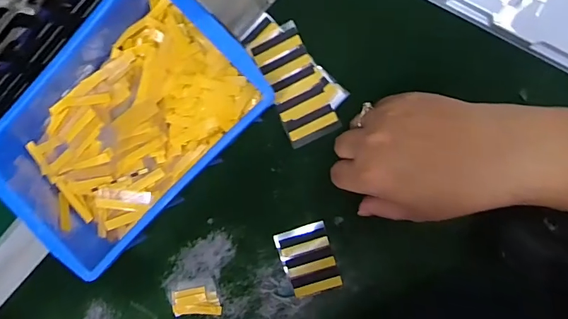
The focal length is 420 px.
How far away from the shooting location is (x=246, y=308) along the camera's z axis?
351mm

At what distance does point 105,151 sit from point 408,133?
225 millimetres

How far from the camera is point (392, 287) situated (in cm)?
33.2

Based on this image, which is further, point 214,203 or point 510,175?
point 214,203

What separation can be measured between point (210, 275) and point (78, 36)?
0.212 meters

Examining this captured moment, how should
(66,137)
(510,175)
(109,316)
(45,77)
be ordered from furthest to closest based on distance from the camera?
(109,316), (66,137), (45,77), (510,175)

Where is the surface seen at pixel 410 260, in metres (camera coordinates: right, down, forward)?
(0.099, 0.079, 0.326)

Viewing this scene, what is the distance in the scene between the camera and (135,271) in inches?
14.39

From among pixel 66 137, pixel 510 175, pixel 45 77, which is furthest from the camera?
pixel 66 137

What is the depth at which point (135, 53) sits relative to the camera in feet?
1.073

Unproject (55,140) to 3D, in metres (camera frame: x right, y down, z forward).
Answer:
(-0.187, -0.015, 0.342)

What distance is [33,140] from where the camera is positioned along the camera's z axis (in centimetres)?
34.9

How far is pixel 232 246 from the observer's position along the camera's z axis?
352mm

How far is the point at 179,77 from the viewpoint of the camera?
316mm

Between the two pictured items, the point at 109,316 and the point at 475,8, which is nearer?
the point at 475,8

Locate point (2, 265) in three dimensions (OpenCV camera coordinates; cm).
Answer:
(-25.8, 9.7, 38.2)

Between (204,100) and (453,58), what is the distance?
0.688 ft

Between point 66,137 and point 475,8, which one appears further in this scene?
point 66,137

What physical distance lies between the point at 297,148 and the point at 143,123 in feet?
0.398

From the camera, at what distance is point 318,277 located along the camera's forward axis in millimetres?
344

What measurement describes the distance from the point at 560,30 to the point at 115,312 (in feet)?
1.383

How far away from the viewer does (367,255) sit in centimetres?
33.5

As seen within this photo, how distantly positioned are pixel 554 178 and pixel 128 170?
284mm
